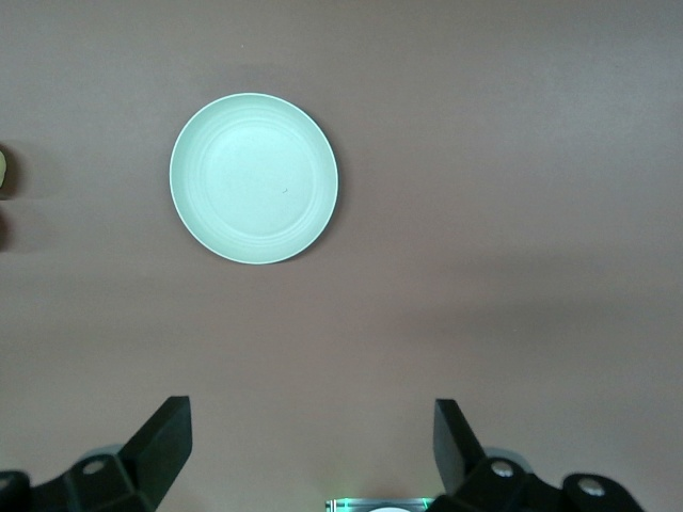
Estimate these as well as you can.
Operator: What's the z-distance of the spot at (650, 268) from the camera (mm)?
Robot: 585 millimeters
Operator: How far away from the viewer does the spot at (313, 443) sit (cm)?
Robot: 64.9 centimeters
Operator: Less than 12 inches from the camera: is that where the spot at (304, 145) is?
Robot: no
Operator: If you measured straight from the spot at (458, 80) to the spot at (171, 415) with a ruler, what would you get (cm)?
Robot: 54.2 centimeters
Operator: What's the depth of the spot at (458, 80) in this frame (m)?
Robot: 0.544 meters
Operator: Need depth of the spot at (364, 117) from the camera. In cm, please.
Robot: 55.7 centimeters
